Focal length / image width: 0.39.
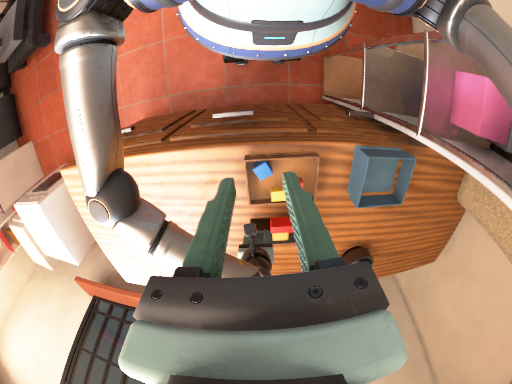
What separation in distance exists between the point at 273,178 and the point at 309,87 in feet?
3.365

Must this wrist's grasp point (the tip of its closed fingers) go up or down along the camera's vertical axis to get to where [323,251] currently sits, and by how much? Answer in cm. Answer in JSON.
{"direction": "down", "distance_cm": 3.3}

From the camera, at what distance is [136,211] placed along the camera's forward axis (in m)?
0.247

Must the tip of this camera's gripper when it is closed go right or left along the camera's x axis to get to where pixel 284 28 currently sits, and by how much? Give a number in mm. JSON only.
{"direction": "right", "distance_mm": 38}

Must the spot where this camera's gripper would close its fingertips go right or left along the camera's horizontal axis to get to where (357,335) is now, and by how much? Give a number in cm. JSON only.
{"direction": "right", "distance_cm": 2.3}

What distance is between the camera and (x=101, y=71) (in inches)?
5.82

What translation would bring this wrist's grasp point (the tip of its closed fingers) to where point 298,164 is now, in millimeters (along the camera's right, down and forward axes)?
(128, -77, 429)

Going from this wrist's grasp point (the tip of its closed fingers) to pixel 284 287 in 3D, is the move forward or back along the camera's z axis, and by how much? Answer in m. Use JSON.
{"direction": "back", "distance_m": 0.112}

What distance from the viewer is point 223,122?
75.1 cm

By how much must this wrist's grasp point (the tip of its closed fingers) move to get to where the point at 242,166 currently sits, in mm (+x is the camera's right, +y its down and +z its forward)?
(-44, -72, 442)

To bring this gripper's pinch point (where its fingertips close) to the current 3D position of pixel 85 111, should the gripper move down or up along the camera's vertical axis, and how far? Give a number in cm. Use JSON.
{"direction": "up", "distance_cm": 8.4}

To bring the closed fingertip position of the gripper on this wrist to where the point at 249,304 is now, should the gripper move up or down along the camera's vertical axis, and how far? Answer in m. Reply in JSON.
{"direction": "down", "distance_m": 0.040}

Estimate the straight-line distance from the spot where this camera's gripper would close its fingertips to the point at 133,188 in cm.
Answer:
18.7

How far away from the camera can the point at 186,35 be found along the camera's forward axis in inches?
41.31

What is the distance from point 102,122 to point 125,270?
45.14 inches

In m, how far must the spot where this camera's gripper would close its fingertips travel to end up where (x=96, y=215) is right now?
0.222

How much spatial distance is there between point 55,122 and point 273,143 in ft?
8.032

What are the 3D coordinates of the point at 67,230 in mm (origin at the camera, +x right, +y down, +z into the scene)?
(-1564, 319, 1093)

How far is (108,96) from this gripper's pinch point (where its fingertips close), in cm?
20.8

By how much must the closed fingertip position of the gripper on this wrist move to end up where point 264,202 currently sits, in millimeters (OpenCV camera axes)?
(25, 41, 470)
